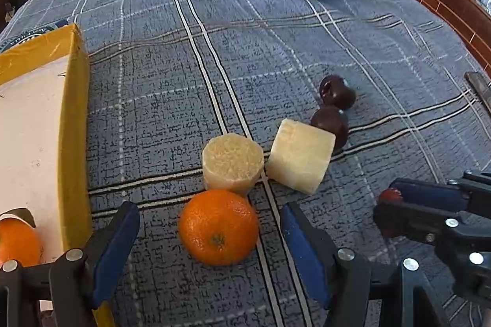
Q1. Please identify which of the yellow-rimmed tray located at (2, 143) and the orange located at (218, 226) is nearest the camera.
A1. the orange

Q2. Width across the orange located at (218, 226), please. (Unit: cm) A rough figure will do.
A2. about 4 cm

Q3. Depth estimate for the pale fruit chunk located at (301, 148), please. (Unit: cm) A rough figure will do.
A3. about 12 cm

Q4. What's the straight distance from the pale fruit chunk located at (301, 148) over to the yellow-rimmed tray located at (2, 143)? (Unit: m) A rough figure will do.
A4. about 0.24 m

